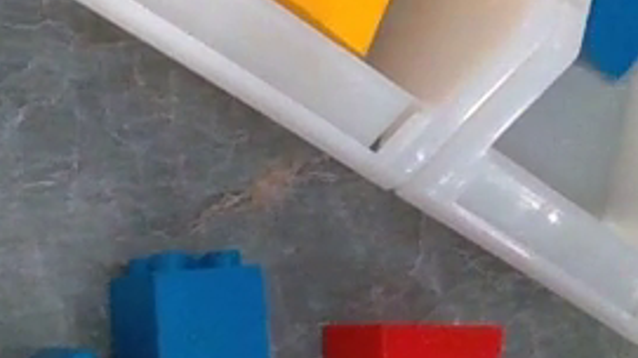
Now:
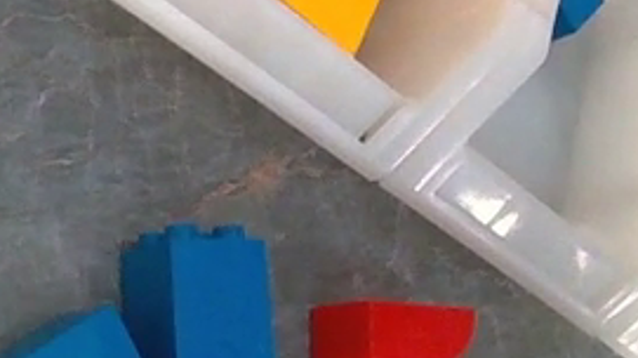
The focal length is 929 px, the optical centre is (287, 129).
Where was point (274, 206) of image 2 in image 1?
[282, 217]
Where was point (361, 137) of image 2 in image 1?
[372, 145]
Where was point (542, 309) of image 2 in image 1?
[586, 311]
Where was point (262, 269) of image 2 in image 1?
[258, 298]
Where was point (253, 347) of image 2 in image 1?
out of view
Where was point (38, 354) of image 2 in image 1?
out of view
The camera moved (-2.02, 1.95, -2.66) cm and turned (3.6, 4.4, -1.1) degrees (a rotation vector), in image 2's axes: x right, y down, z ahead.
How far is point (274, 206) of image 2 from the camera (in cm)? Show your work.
Same point in image 1: (282, 217)
Lens distortion: small
Corrected for the turn = (282, 217) rotated by (-3.6, -4.4, 1.1) degrees = (208, 276)
Parallax in y = 276 - 206 = 70 px
Pixels from centre = 276 - 129 = 147 px
Depth = (focal length × move down - pixels from centre × move ahead) / parallax = (929 × 1.95 - 147 × (-2.66)) / 70 = (1811.55 - (-391.02)) / 70 = 2202.57 / 70 = 31.5 cm
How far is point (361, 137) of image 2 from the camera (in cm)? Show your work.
Same point in image 1: (372, 145)
Lens distortion: small
Corrected for the turn = (372, 145) rotated by (-3.6, -4.4, 1.1) degrees = (300, 204)
Parallax in y = 204 - 137 = 67 px
Pixels from centre = 204 - 129 = 75 px
Depth = (focal length × move down - pixels from centre × move ahead) / parallax = (929 × 1.95 - 75 × (-2.66)) / 67 = (1811.55 - (-199.5)) / 67 = 2011.05 / 67 = 30.0 cm
